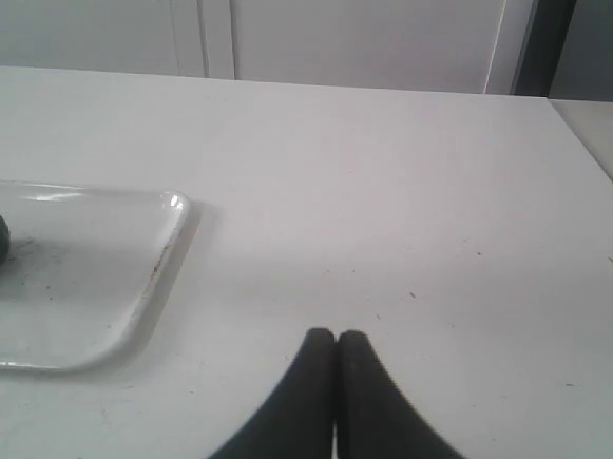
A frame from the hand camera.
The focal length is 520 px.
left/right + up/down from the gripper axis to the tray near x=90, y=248 left 18.2 centimetres, down 7.9 centimetres
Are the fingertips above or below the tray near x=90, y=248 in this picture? below
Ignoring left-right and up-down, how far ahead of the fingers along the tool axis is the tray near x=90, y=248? approx. 26.6 centimetres
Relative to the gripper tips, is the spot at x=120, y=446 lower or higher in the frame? lower
